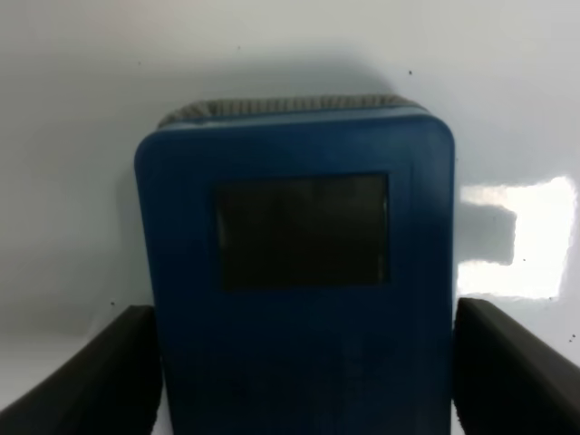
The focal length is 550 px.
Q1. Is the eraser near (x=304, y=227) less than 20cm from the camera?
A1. yes

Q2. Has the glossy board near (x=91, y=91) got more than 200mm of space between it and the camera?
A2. no

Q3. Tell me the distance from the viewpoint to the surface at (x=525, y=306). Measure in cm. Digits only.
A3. 12.7

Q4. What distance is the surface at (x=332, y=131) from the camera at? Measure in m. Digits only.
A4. 0.087

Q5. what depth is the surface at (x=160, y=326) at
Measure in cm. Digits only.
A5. 9.6

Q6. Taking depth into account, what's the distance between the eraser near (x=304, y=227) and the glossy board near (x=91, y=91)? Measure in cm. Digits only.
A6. 5.5

